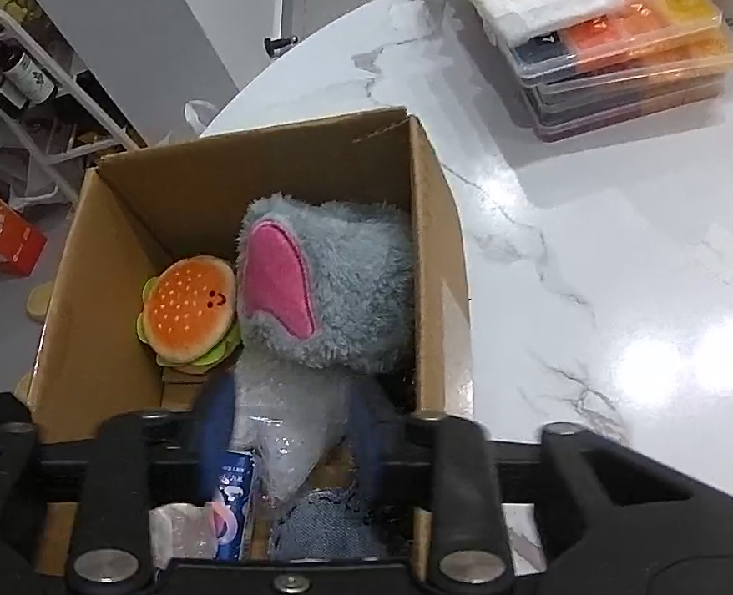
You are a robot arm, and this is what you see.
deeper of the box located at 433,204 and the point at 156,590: The box located at 433,204
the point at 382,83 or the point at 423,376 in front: The point at 423,376
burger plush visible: True
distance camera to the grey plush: 23.1 centimeters
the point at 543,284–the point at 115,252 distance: 20.9 centimeters
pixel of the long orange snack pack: Not in the image
